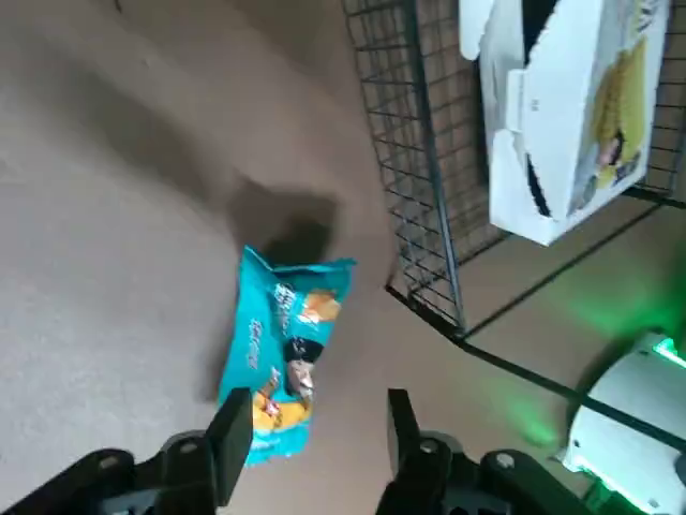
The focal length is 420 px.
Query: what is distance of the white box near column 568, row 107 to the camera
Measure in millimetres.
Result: That's 177 mm.
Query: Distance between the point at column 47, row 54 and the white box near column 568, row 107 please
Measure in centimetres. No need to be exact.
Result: Looks like 20 cm.
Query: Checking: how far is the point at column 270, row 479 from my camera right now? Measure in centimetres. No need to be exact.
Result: 27 cm.
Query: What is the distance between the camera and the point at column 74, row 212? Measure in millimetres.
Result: Depth: 161 mm.
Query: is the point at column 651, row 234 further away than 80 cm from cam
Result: Nope
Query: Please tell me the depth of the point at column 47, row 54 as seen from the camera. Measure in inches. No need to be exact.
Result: Roughly 5 in from the viewpoint.
